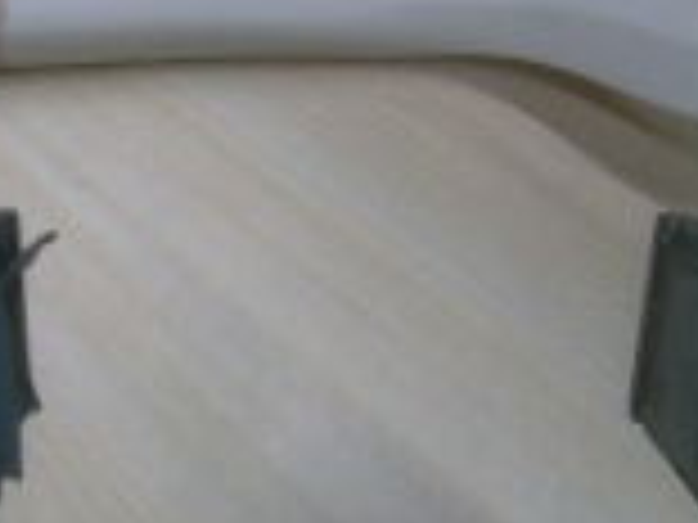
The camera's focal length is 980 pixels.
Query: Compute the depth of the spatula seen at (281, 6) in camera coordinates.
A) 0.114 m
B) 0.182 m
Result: B
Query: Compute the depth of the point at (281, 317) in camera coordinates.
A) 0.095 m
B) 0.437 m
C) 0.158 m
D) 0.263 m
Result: C
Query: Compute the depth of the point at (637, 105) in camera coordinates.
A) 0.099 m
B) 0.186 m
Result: B
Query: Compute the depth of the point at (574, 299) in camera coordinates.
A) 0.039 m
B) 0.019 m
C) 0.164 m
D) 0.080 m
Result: C
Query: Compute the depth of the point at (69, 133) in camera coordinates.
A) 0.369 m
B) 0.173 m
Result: B
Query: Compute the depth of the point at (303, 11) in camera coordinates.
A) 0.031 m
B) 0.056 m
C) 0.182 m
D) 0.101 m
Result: C
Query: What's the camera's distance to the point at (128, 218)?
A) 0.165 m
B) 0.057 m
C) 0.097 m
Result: A
